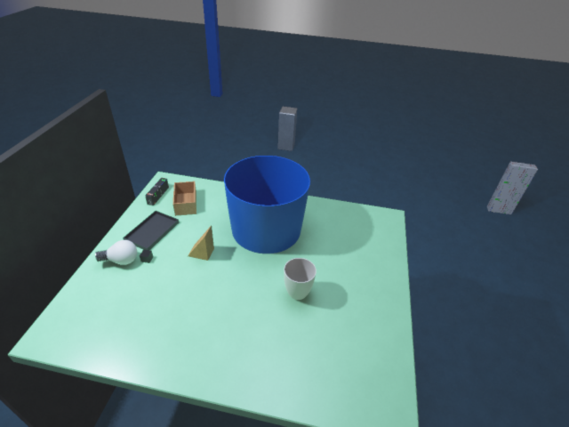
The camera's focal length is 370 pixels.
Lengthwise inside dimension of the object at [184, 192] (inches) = 3.6
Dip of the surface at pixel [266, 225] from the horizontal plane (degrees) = 86
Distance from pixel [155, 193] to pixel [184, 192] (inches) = 3.3
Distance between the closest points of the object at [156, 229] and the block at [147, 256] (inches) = 0.5
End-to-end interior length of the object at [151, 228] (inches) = 4.7
